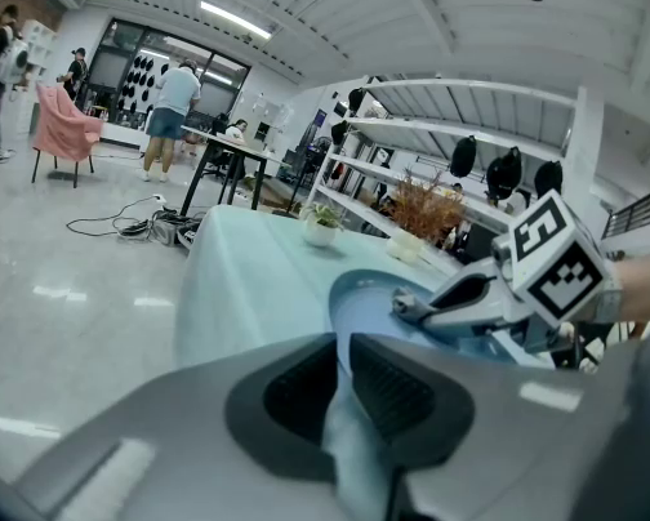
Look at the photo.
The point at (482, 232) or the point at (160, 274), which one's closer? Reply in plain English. The point at (160, 274) and the point at (482, 232) differ in depth, and the closer of them is the point at (160, 274).
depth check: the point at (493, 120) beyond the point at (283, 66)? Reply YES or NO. NO.
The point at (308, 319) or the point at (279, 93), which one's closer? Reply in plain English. Checking the point at (279, 93) against the point at (308, 319), the one with less depth is the point at (308, 319).
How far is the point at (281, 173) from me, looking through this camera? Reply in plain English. From the viewpoint of this photo, the point at (281, 173) is 426 centimeters away.
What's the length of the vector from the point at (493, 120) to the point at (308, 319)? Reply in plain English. A straight line from the point at (493, 120) to the point at (308, 319) would be 209 centimeters long.
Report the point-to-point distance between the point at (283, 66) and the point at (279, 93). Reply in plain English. Straight-line distance, the point at (283, 66) to the point at (279, 93): 64 centimeters.
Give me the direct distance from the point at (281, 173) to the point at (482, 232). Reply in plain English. The distance of the point at (281, 173) from the point at (482, 232) is about 418 centimeters.
